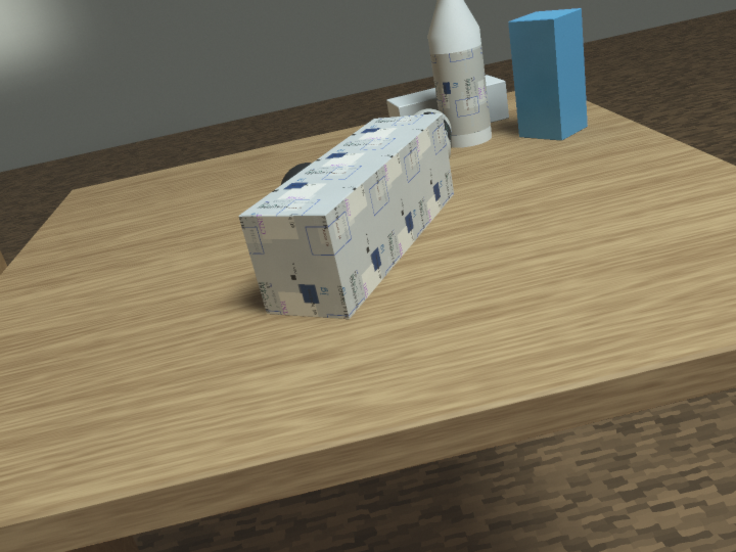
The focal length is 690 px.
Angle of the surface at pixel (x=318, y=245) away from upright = 0 degrees
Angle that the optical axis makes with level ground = 25 degrees
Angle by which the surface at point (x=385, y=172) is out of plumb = 0 degrees
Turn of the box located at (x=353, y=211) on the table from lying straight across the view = 65 degrees
